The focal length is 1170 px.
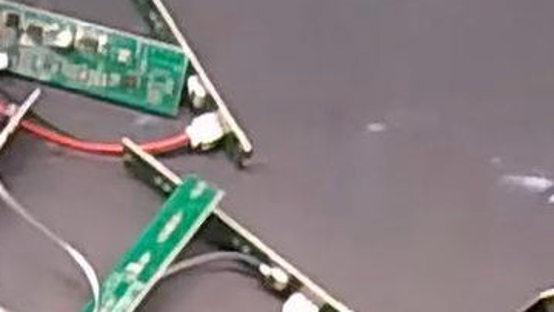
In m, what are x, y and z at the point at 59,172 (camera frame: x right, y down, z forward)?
(-0.065, 0.005, 0.349)

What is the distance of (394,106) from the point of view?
371 mm

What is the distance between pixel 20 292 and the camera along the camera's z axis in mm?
331

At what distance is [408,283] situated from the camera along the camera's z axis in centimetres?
34.7

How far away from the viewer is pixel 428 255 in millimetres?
351

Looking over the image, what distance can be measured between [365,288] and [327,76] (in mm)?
70

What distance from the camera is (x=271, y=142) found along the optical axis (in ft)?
1.171

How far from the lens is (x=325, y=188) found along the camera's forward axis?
356 millimetres

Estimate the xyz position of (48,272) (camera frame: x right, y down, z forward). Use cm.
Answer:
(-6.7, 3.4, 33.8)

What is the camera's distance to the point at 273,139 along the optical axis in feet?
1.174

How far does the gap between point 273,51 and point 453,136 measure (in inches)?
2.43

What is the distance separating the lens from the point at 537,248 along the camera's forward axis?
0.355 m

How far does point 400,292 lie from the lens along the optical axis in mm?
345

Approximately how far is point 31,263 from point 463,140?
0.138 m

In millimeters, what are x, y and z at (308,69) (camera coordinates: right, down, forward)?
(10, -27, 370)

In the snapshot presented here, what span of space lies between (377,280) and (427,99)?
6.3 centimetres

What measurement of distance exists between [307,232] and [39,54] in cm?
9.8
